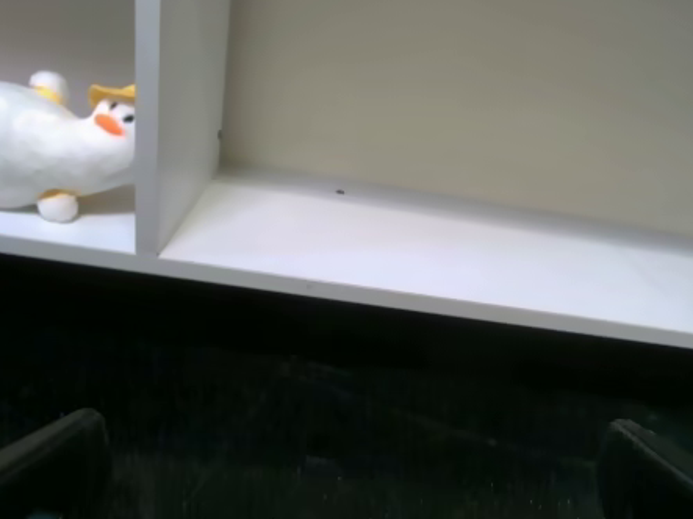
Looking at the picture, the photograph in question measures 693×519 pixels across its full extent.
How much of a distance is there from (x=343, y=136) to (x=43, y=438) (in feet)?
1.40

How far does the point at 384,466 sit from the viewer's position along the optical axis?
1.003ft

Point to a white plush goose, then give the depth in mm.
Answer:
(43, 136), 309 mm

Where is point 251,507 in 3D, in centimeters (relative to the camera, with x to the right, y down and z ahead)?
(-5.0, 13.1, 26.8)

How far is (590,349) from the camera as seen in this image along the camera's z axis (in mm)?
456

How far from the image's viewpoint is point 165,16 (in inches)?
10.36

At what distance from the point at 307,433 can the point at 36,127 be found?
0.814ft

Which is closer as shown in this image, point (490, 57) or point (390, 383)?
point (390, 383)

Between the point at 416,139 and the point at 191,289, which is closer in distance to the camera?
the point at 191,289

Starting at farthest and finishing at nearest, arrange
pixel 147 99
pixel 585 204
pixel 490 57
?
pixel 585 204, pixel 490 57, pixel 147 99

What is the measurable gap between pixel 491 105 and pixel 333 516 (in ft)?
1.21

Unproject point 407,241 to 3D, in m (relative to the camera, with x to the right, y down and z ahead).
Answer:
(0.047, -0.014, 0.396)

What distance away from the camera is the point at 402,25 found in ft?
1.44

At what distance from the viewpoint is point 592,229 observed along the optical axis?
49.5cm

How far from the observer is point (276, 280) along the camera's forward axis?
32.0 cm

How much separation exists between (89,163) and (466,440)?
298 millimetres

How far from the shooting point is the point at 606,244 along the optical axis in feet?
1.52

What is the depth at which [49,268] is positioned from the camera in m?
0.43
